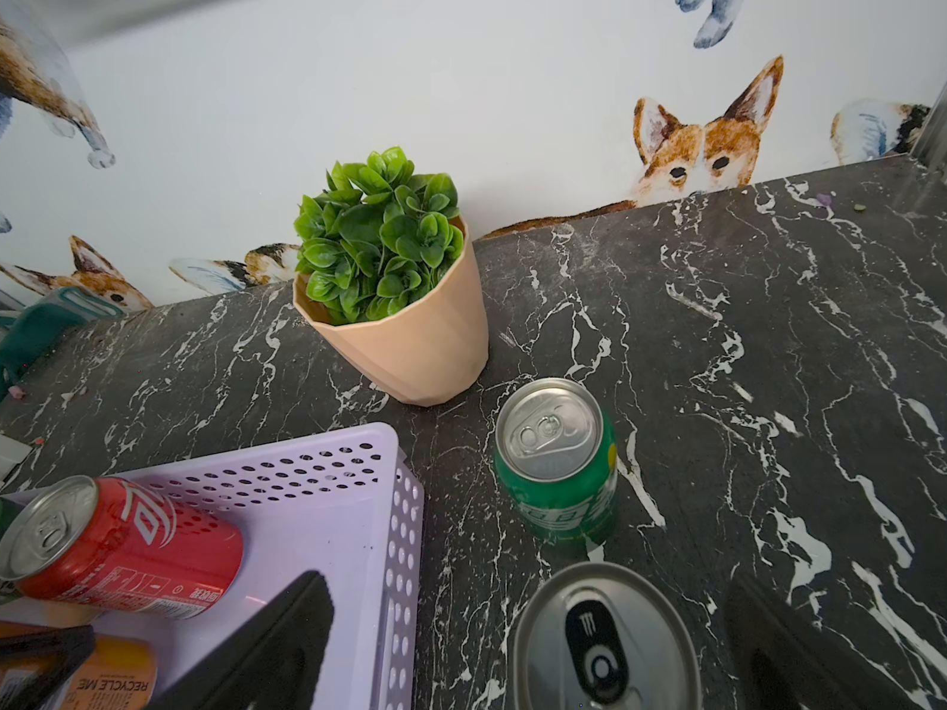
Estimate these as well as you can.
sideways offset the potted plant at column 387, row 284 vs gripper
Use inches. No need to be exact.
4 left
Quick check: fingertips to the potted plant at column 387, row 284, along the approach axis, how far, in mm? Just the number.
199
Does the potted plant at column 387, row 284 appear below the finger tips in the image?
nope
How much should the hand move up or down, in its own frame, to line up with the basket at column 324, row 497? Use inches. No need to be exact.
6 down
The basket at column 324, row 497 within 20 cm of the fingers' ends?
nope
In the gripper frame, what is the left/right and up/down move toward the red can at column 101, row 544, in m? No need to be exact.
0.25 left, 0.10 down
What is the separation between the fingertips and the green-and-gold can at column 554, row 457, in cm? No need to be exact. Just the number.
10
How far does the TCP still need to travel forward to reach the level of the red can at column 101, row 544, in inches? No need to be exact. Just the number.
4
